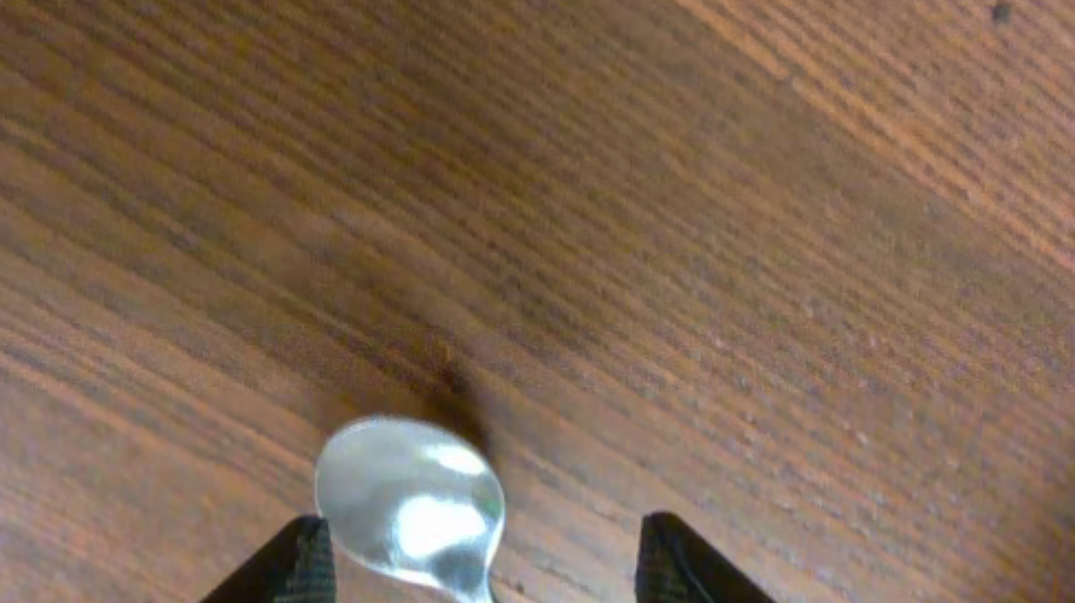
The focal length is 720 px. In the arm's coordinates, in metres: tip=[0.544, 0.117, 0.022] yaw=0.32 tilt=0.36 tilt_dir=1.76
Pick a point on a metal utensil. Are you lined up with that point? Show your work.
Metal utensil: pixel (408, 483)
Spot straight below the gripper: (480, 492)
Gap right in the picture ≈ -0.011 m
Gap up in the picture ≈ 0.003 m
Picture right, in the arm's axes = (cos(yaw), sin(yaw)) = (cos(0.32), sin(0.32)) = (0.949, 0.315)
Picture up, in the arm's axes = (-sin(yaw), cos(yaw)) = (-0.315, 0.949)
Move = gap right × picture right + gap up × picture up = -0.011 × (0.949, 0.315) + 0.003 × (-0.315, 0.949) = (-0.011, -0.001) m
New position = tip + move = (0.544, 0.117) + (-0.011, -0.001) = (0.533, 0.116) m
Distance to move = √((-0.011)² + (-0.001)²) = 0.011 m
Lined up (within 0.02 m)? 0.011 < 0.02, so yes
